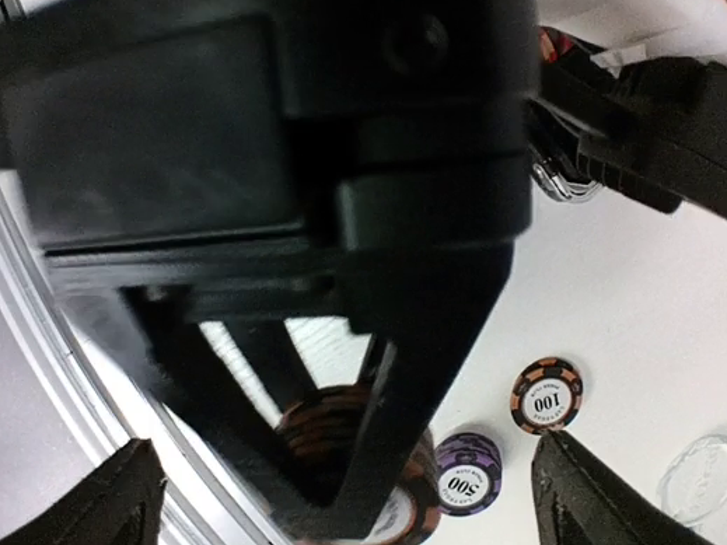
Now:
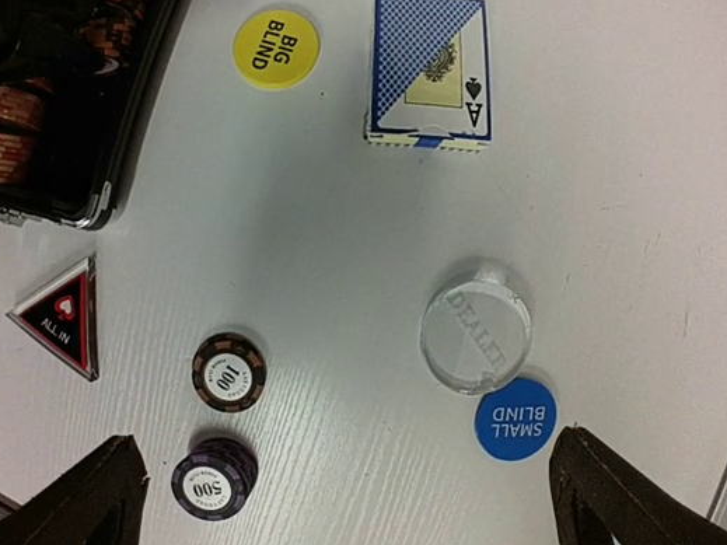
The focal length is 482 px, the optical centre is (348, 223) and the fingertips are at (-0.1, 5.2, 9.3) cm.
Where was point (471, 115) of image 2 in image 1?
out of view
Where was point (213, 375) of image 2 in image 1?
[538, 392]
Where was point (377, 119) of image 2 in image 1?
out of view
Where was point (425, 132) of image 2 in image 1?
out of view
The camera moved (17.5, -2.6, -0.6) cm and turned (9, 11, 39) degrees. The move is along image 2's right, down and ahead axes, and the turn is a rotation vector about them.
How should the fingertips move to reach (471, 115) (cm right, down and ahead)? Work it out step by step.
Same point in image 1: out of view, so can't triangulate
Estimated depth: about 24.6 cm
Right of the camera: about 6.5 cm
Down from the camera: about -5.7 cm
From the fingertips = (right, down, depth) - fingertips = (6.5, -5.7, 24.6) - (-0.1, 5.2, 9.3) = (6.6, -10.9, 15.3) cm
Between the fingers? no
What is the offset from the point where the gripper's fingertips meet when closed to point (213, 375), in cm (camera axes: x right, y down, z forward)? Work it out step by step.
Same point in image 1: (538, 392)
Lens distortion: too large to triangulate
Estimated depth: about 24.3 cm
Right of the camera: about -7.3 cm
Down from the camera: about 8.1 cm
From the fingertips = (right, down, depth) - fingertips = (-7.3, 8.1, 24.3) - (-0.1, 5.2, 9.3) = (-7.2, 2.9, 15.0) cm
Between the fingers? no
